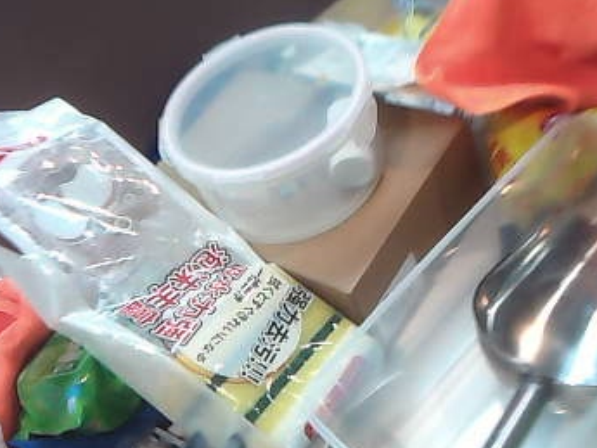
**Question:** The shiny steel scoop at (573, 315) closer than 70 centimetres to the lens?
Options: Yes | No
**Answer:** Yes

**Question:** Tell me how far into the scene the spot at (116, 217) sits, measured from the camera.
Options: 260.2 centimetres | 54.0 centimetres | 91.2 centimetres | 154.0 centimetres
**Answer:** 54.0 centimetres

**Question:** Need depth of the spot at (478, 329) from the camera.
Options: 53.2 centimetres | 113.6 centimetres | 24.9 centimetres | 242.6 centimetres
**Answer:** 53.2 centimetres

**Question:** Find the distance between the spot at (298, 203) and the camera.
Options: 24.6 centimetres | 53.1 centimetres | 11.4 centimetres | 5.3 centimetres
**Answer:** 53.1 centimetres

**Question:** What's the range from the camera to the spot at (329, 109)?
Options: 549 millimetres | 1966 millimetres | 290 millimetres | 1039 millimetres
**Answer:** 549 millimetres

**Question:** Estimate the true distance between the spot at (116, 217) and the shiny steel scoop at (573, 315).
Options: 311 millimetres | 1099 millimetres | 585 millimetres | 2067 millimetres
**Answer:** 311 millimetres

